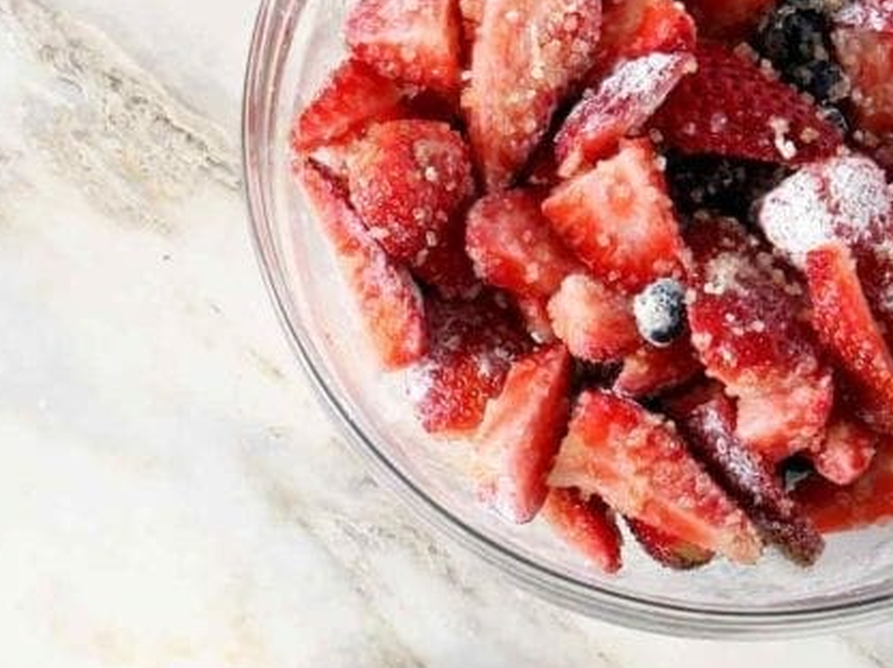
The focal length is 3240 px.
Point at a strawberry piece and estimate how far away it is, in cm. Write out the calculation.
Pixel: (759, 341)
Endpoints: (714, 219), (799, 450)
Span in pixels = √((799 − 714)² + (450 − 219)²) = 246 px
Physical span ≈ 4.2 cm
Depth = focal length × physical span ÷ span in pixels = 3240 × 4.2 ÷ 246 = 55.3 cm
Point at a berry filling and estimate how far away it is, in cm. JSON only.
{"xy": [720, 195], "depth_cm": 56.9}
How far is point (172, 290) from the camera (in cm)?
66.1
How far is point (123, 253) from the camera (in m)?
0.660
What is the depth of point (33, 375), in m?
0.662
